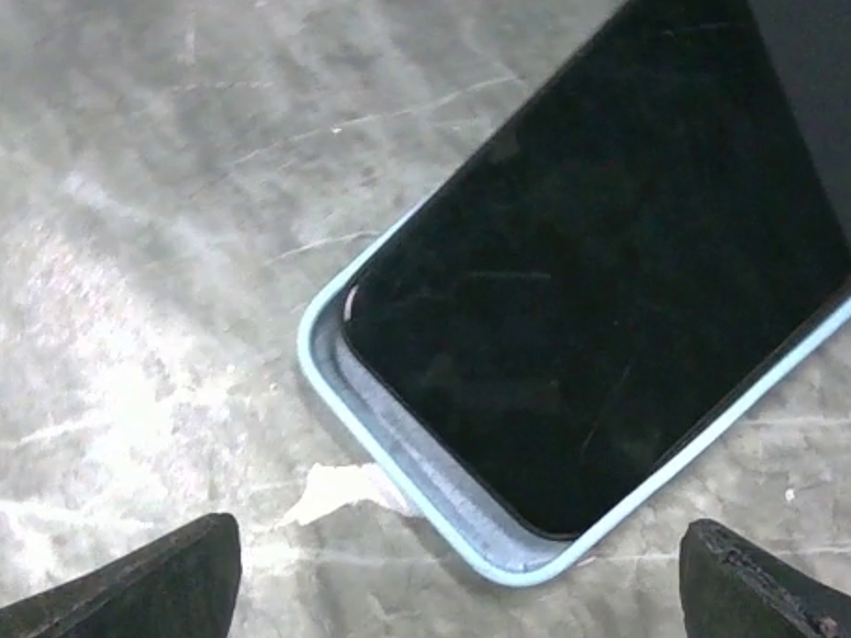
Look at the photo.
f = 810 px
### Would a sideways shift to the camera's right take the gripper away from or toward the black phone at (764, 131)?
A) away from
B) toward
B

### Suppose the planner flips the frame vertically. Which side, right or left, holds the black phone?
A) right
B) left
A

